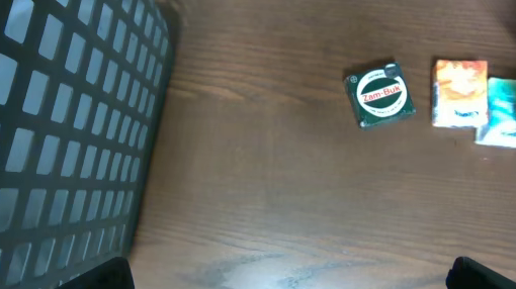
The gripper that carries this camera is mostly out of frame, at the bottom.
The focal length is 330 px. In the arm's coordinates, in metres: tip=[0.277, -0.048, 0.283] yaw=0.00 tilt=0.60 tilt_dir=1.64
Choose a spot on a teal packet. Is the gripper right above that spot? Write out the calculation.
Teal packet: pixel (505, 132)
Going straight down, the gripper lands at: (297, 226)
Offset right in the image: about 0.228 m
Offset up in the image: about 0.104 m
Image right, in the arm's axes = (cos(yaw), sin(yaw)) = (cos(0.00), sin(0.00)) = (1.000, 0.000)
Image up, in the arm's axes = (-sin(yaw), cos(yaw)) = (0.000, 1.000)
Move = offset right * image right + offset up * image up = 0.228 * (1.000, 0.000) + 0.104 * (0.000, 1.000) = (0.228, 0.104) m
Target = tip + move = (0.277, -0.048) + (0.228, 0.104) = (0.505, 0.056) m
Length of the move = sqrt(0.228^2 + 0.104^2) = 0.251 m
Lined up (within 0.02 m)? 0.251 >= 0.02, so no
